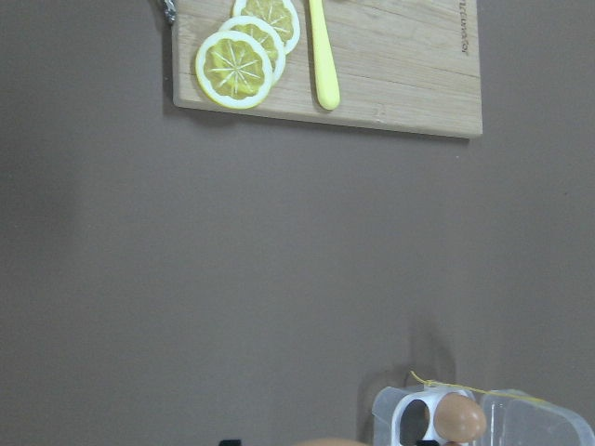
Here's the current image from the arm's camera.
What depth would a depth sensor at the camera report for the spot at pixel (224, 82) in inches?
13 inches.
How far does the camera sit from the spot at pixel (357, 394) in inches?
15 inches.
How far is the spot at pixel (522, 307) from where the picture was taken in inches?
20 inches.
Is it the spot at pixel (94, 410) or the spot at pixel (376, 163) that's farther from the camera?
The spot at pixel (376, 163).
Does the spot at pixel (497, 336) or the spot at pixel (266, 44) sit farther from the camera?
The spot at pixel (497, 336).
